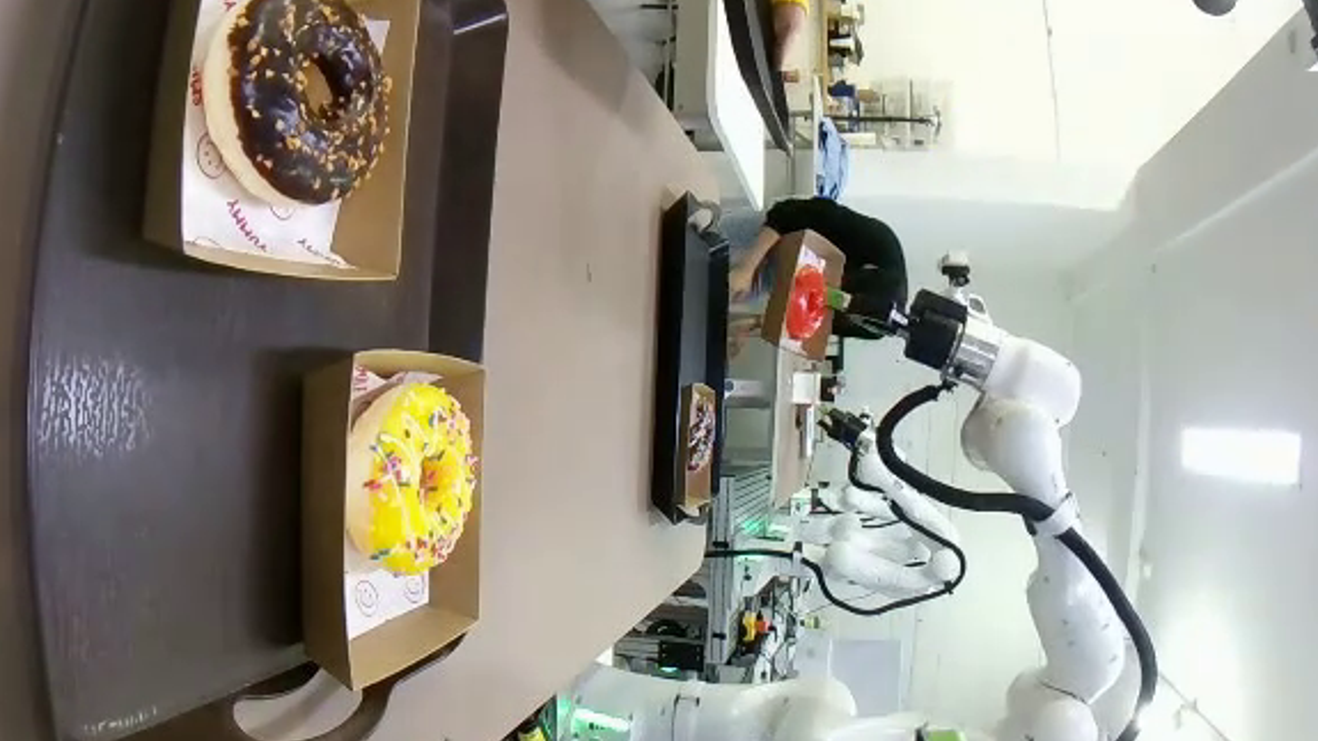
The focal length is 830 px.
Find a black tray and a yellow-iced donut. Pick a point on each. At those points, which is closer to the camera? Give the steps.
Black tray: at (168, 361), depth ≈ 25.7 cm
Yellow-iced donut: at (413, 464), depth ≈ 36.8 cm
Comparison: 25.7 < 36.8
Closer to the camera: black tray
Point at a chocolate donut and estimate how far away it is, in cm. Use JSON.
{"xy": [296, 147], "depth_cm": 26.0}
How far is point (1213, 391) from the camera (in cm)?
311.9
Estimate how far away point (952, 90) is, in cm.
439.9
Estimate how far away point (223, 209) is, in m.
0.266
